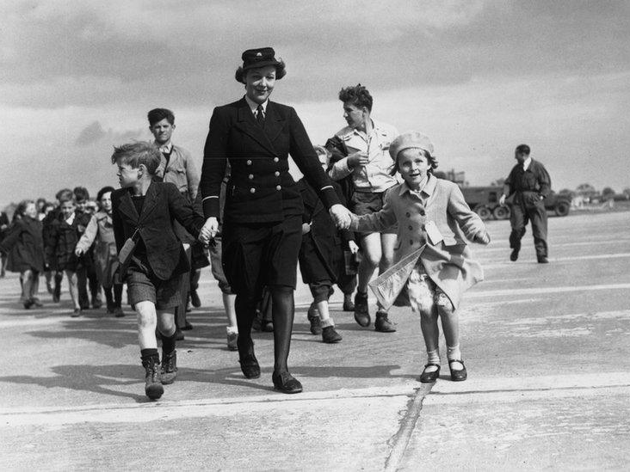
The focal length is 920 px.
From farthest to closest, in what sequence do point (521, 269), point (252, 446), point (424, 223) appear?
point (521, 269) → point (424, 223) → point (252, 446)

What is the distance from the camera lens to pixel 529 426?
14.4 feet

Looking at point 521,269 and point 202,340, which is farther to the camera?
point 521,269

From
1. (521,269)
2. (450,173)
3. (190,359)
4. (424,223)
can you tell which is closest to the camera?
(424,223)

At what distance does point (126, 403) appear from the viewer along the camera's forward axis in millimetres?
5899

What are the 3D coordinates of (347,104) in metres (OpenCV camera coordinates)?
(0.29, -1.19, 8.30)

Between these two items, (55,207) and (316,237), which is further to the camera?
(55,207)

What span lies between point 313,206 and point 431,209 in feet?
7.84

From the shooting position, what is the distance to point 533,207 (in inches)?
605

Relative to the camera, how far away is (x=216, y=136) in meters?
6.18

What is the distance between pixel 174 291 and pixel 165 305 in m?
0.12

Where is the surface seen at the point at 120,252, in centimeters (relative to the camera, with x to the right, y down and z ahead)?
(-135, 11, 643)

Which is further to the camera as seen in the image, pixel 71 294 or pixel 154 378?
pixel 71 294

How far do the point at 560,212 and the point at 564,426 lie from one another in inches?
1858

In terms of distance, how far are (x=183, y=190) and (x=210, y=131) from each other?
105 inches

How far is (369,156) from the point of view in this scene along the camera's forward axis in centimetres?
833

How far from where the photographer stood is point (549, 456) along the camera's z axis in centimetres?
393

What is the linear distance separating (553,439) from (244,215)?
2.67 m

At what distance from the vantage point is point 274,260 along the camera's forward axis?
6.04 metres

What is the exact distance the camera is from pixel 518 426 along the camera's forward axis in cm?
442

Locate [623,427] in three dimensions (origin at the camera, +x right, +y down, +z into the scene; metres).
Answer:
(1.44, 0.89, 4.25)

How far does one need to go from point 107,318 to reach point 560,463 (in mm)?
8606

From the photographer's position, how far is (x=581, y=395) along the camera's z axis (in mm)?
4989
